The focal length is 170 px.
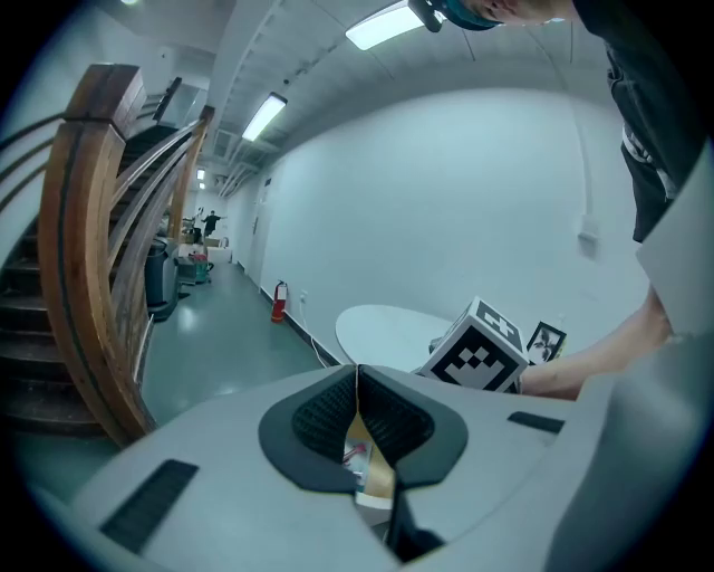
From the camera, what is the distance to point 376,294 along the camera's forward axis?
3.539 ft

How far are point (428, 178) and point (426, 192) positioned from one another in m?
0.095

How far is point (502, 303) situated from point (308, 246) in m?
1.562

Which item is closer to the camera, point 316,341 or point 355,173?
point 355,173

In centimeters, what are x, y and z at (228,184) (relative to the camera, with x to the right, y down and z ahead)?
(-376.0, -287.5, 390.3)

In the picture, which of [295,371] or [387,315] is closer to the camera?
[387,315]

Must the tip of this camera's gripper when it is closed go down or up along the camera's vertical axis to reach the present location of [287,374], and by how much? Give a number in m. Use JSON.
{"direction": "down", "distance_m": 0.661}

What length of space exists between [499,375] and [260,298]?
273.8cm

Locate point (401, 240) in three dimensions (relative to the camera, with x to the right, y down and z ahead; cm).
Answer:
(27.3, -24.5, 97.1)

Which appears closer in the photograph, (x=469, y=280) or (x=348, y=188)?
(x=469, y=280)

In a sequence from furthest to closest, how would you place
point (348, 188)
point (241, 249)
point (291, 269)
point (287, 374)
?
point (241, 249) > point (291, 269) > point (348, 188) > point (287, 374)

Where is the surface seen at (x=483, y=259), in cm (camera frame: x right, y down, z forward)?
(60.1, -10.4, 67.7)

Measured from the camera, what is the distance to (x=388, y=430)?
0.073 m

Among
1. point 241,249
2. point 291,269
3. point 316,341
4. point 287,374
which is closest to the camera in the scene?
point 287,374

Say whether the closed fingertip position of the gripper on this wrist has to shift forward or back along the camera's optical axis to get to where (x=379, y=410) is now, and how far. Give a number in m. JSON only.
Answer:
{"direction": "back", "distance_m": 0.028}

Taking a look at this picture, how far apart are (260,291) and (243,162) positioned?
2.909 meters

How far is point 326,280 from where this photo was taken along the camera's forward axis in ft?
4.640

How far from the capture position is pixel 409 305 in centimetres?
92.3

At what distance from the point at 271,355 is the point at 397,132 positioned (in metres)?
2.032

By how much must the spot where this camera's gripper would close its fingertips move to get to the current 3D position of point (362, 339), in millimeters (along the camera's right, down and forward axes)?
(9, 93, 310)

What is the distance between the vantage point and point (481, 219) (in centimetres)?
67.8

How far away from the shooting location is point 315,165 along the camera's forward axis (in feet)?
5.340

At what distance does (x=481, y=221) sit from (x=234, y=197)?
5.970 m

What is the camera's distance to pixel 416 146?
0.883m

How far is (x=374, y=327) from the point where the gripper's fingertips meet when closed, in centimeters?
40.8

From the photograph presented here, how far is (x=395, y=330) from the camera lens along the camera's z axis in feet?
1.715

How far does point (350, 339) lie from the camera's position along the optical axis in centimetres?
40.6
